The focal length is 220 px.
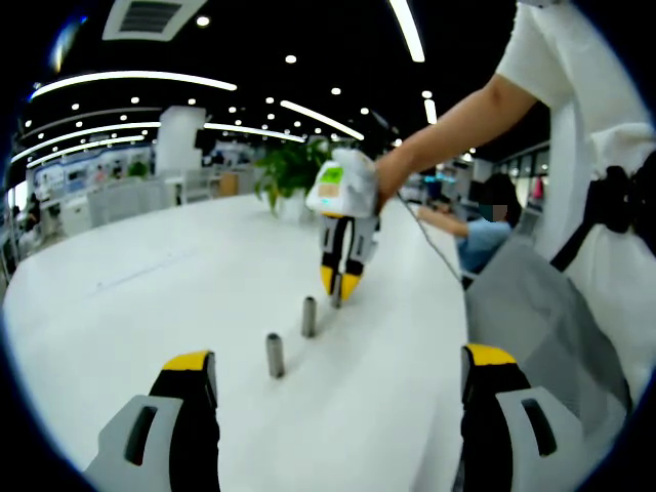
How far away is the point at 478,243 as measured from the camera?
2.841 ft

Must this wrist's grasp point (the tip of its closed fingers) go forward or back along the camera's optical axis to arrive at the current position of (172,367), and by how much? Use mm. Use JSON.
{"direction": "back", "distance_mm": 50}

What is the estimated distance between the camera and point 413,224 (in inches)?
38.28

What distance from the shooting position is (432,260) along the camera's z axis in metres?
0.57

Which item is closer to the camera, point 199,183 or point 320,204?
point 320,204

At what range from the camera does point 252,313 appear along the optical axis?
0.29 metres

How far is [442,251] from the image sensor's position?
65.5 cm

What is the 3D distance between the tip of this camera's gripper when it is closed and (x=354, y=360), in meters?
0.14

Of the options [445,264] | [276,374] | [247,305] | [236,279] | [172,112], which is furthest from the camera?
[172,112]

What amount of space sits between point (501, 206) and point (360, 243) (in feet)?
3.27

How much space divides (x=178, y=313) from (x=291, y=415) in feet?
0.72

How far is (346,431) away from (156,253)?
0.54 meters

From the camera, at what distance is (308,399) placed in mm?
178

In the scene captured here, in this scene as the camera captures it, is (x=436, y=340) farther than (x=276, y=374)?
Yes

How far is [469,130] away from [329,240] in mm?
267

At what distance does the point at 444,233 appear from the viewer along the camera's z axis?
0.91 meters

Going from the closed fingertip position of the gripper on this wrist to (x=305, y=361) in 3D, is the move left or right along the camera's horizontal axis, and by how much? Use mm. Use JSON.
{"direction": "left", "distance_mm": 36}

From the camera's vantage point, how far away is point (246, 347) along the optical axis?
22.8 cm

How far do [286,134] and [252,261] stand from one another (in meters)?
6.11

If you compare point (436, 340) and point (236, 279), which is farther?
point (236, 279)

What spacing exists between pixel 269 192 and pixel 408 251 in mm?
520

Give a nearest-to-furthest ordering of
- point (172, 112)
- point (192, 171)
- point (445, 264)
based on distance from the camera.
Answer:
point (445, 264)
point (192, 171)
point (172, 112)

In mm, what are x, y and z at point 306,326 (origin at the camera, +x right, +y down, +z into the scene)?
(-34, 93, 258)

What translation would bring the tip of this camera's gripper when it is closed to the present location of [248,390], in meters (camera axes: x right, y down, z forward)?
(-0.090, 0.081, 0.059)

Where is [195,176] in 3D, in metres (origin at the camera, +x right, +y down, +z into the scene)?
(-1.954, -1.040, 2.474)

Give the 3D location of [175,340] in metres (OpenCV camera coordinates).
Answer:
(-0.201, 0.114, 0.204)

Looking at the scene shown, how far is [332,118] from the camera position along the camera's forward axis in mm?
4964
